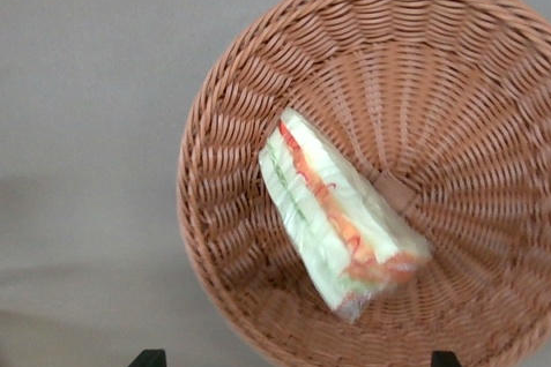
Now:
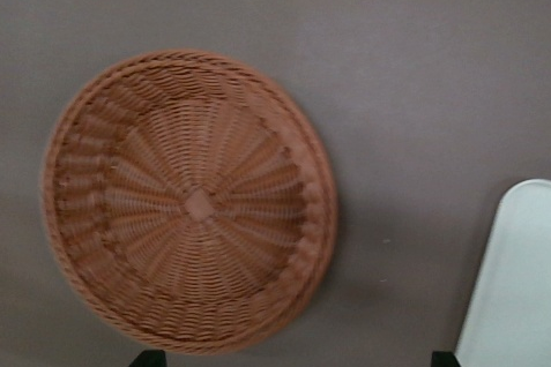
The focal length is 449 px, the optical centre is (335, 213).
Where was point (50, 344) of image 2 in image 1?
out of view
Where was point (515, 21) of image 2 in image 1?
out of view
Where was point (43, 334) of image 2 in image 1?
out of view
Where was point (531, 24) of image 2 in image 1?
out of view
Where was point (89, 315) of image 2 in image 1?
out of view
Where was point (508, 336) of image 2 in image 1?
out of view
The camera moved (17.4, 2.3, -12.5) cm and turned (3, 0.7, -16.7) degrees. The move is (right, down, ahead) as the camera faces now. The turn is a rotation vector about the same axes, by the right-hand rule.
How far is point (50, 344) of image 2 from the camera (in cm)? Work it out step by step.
In image 1: out of view, so can't triangulate
Depth by eye ≈ 52.7 cm
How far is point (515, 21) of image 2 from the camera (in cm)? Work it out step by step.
In image 1: out of view, so can't triangulate
Depth by eye ≈ 42.1 cm
